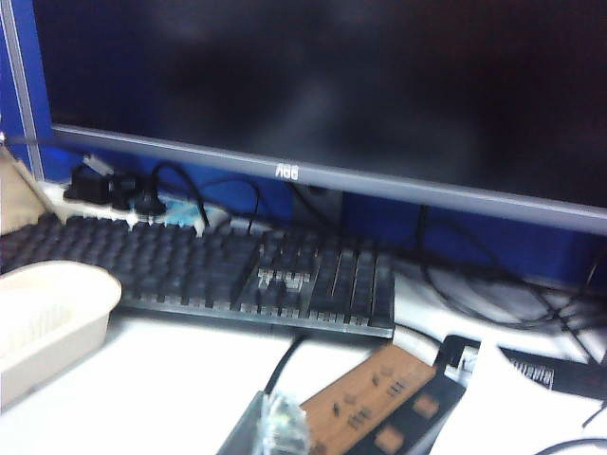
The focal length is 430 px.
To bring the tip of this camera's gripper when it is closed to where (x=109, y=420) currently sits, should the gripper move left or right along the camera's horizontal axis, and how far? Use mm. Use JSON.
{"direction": "left", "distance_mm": 132}

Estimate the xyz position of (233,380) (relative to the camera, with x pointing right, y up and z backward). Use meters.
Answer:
(-0.061, -0.124, -0.348)

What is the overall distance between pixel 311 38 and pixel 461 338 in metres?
0.306

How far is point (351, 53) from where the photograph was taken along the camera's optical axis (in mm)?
358

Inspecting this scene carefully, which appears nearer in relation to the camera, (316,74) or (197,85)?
(316,74)

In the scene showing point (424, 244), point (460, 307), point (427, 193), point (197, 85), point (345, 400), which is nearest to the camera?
point (345, 400)

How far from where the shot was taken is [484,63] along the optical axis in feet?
1.069

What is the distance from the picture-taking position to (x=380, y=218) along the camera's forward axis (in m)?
0.553

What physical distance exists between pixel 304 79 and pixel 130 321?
27.8 centimetres

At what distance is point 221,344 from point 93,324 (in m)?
0.106

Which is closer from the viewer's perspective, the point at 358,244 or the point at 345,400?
the point at 345,400

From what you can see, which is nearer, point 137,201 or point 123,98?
point 123,98

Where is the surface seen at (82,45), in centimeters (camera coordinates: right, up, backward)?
(-24.0, 19.1, -45.8)

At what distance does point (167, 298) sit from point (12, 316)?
11.9 centimetres

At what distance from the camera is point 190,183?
609 millimetres

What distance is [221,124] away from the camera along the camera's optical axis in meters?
0.428

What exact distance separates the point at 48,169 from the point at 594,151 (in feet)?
2.644

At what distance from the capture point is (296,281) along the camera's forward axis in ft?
1.419

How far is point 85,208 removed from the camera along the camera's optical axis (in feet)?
1.919

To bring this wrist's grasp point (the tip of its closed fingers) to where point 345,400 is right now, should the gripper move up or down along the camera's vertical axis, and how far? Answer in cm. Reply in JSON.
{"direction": "down", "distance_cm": 8.0}

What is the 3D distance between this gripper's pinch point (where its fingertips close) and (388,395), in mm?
226

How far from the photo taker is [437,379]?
31.6cm

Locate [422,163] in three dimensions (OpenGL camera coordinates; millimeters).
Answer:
(97, 54, -369)

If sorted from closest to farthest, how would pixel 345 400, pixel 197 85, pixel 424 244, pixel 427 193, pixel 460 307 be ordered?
pixel 345 400 < pixel 427 193 < pixel 197 85 < pixel 460 307 < pixel 424 244

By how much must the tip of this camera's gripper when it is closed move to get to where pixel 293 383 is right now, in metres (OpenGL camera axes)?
(-0.004, -0.090, -0.253)

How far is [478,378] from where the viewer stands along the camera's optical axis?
1.095 ft

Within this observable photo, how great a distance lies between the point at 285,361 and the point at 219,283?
0.098m
